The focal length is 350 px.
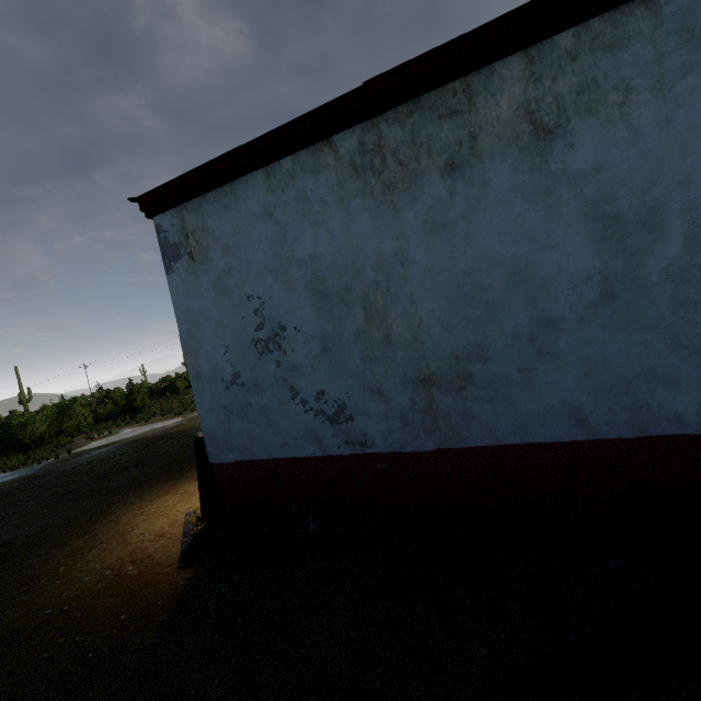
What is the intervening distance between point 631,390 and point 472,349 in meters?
1.22

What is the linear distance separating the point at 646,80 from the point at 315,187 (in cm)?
268

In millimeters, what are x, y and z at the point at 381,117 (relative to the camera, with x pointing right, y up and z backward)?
(285, 2127, -3203)

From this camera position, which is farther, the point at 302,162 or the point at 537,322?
the point at 302,162

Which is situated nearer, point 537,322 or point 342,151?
point 537,322

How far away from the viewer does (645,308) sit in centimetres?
266

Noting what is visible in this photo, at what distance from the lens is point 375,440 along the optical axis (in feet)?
11.9

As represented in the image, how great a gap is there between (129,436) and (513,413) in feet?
61.3

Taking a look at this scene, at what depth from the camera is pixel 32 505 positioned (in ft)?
27.0

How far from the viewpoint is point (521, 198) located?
9.43 feet

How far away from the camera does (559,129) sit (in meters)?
2.73

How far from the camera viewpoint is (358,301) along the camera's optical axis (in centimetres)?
350

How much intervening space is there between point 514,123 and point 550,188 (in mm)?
612

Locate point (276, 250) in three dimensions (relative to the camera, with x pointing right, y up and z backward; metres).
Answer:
(-0.80, 1.08, -3.77)

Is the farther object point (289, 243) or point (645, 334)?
point (289, 243)

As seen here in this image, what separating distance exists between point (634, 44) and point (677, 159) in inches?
34.5

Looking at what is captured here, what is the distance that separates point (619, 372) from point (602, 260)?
897 mm

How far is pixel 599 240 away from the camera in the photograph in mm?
2717

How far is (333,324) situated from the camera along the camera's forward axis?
11.9ft

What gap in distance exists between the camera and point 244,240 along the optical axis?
3.91 meters

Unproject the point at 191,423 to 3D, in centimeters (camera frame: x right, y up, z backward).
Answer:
(-730, -333, -1605)
